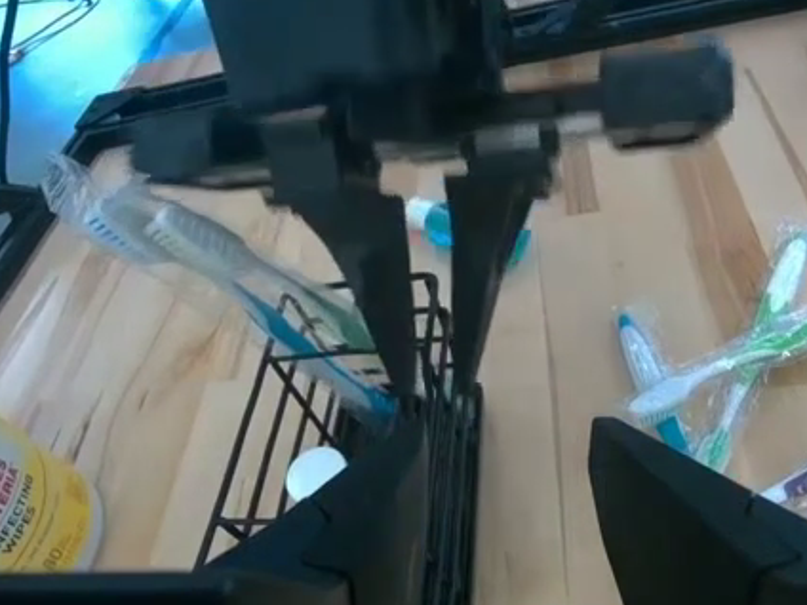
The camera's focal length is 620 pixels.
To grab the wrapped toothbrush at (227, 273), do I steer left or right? Left!
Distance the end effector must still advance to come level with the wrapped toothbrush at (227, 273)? Roughly 11.0 centimeters ahead of the tips.
